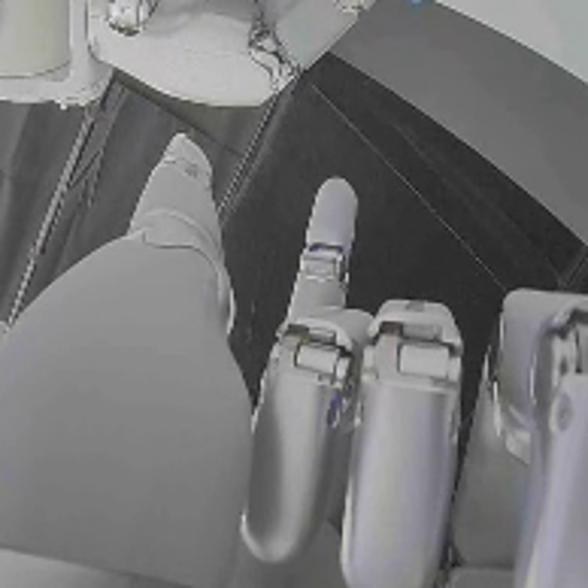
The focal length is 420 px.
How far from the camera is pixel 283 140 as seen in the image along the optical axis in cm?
108.5

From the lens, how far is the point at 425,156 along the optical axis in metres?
0.786

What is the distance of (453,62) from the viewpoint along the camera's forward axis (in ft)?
1.078

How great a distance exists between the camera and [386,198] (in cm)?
85.1

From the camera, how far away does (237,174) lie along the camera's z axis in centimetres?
122.2

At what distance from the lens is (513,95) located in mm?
286

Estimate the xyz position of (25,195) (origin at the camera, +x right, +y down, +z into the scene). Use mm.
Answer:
(-716, -212, 933)

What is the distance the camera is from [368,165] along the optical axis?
0.883 m

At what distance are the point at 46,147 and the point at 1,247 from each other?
0.287 metres

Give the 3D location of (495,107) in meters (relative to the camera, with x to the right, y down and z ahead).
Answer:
(0.182, -0.127, 0.333)

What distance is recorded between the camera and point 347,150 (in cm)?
92.8

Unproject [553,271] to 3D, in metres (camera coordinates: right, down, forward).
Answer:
(0.426, -0.024, 0.618)

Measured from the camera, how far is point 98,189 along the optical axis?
1096 millimetres
